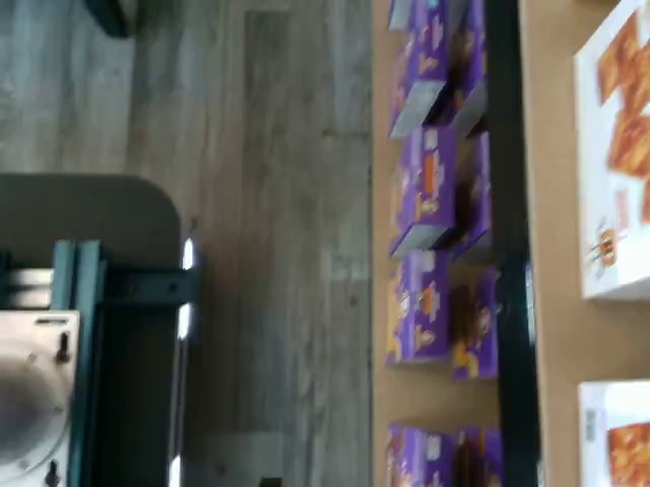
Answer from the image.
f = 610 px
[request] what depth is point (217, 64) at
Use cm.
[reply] 112.7 cm
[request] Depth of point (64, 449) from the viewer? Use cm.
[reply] 58.3 cm
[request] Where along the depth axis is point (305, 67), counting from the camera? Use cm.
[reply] 113.9 cm
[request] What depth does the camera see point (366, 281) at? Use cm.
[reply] 105.4 cm
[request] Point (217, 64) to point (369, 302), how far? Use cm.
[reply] 51.7 cm
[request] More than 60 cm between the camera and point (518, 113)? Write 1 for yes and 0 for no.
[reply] 0
